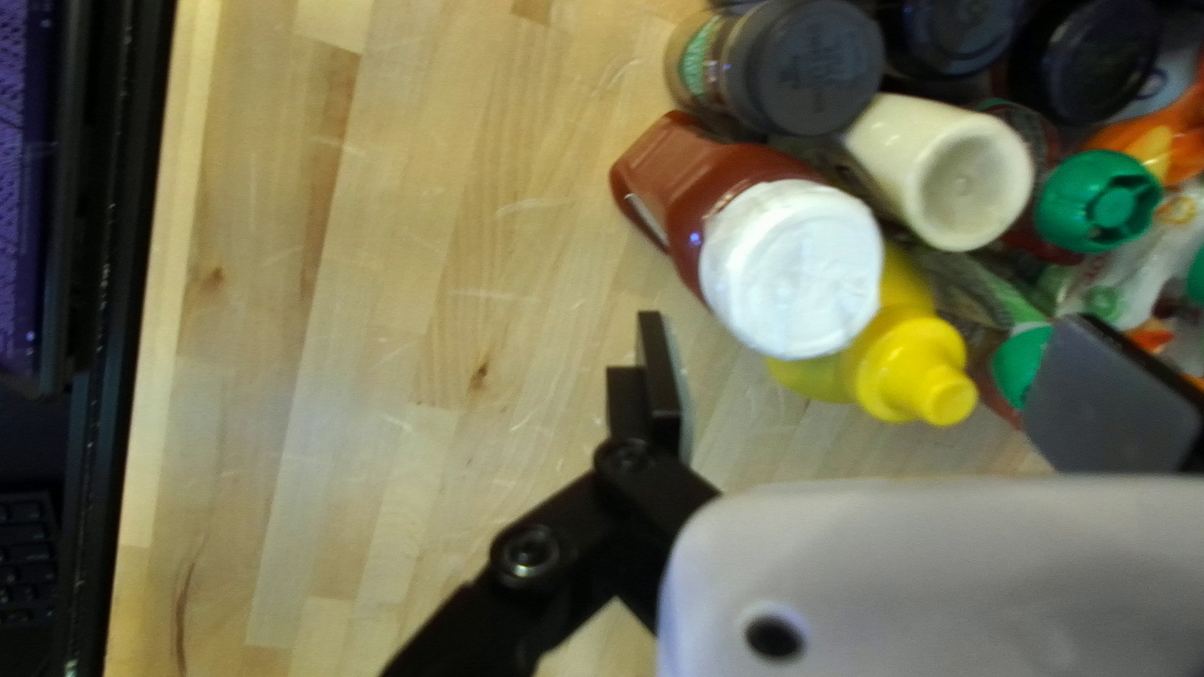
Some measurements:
The dark-capped spice jar is the goal: which vertical direction on screen gets the cream-capped bottle there?

up

Direction in the image for moving the dark-capped spice jar to the narrow spout? Answer up or down.

down

In the camera image, is the dark-capped spice jar up or down from the round white cap at (792, 267)?

up

